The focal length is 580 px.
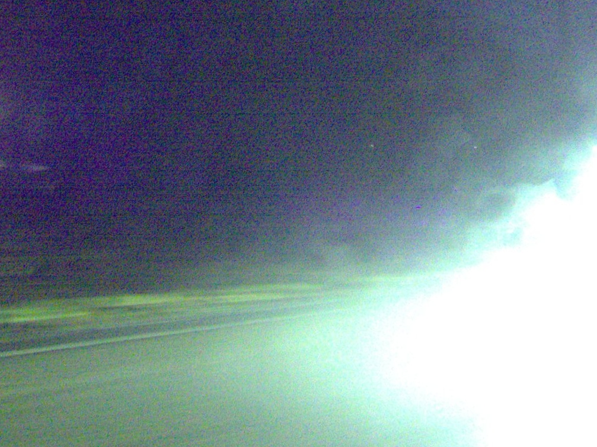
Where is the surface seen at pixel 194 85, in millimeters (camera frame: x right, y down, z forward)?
(-2262, -2882, 12381)

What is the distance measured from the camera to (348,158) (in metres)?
15.4

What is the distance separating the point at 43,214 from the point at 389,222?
833 centimetres

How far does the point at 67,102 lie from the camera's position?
42.6ft

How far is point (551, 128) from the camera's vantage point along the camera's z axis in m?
23.8

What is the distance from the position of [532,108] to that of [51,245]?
20.3 m

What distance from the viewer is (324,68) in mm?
17916

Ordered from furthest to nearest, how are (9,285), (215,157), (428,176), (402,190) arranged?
(428,176), (402,190), (215,157), (9,285)

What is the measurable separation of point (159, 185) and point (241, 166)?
2880mm

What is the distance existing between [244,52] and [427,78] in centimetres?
758

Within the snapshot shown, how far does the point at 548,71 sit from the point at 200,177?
16628 millimetres

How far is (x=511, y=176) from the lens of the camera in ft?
67.8

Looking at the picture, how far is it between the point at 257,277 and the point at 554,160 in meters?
17.0

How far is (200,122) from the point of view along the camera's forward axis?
573 inches

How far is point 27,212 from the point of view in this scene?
32.5 feet

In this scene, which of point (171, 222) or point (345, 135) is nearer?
point (171, 222)

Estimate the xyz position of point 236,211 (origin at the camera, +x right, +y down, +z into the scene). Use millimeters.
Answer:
(-1377, -266, 12690)

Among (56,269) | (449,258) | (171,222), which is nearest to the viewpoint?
(56,269)

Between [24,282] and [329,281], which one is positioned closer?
[24,282]

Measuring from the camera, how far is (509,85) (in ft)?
63.6

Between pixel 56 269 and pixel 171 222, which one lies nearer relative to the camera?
pixel 56 269

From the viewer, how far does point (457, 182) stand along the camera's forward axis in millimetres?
19011

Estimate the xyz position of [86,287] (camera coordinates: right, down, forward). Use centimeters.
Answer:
(-320, 93, 862)
